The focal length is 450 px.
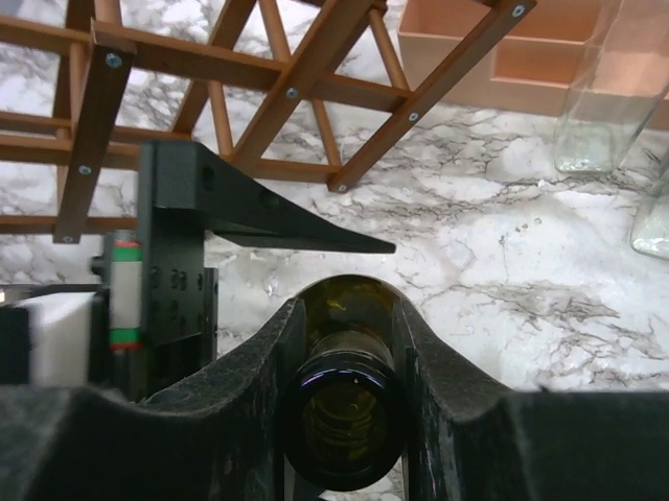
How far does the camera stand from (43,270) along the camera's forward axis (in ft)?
1.66

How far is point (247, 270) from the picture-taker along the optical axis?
444mm

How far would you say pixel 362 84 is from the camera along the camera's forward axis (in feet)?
1.07

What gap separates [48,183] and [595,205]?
579mm

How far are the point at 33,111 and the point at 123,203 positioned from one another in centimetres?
20.5

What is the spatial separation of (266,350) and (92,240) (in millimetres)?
470

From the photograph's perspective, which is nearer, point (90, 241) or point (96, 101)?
point (96, 101)

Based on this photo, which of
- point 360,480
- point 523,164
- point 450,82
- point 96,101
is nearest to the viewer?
point 360,480

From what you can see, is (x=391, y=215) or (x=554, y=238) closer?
(x=554, y=238)

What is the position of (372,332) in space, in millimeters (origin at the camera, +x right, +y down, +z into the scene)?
(12, 25, 137)

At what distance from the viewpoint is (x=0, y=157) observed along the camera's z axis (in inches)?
12.01

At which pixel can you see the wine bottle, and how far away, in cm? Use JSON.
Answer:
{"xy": [344, 418], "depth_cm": 10.8}

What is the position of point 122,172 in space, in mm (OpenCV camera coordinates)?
(-233, -86, 519)

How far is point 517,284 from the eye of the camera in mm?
374

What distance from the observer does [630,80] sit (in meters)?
0.32

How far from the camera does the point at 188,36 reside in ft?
1.85

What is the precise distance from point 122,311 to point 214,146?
393mm

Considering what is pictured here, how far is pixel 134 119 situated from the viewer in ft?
1.77
